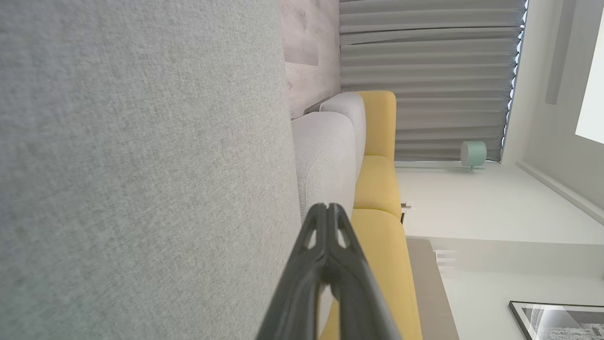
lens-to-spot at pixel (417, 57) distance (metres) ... 3.2
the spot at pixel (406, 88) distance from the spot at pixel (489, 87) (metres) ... 0.9
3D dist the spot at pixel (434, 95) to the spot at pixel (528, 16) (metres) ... 1.2
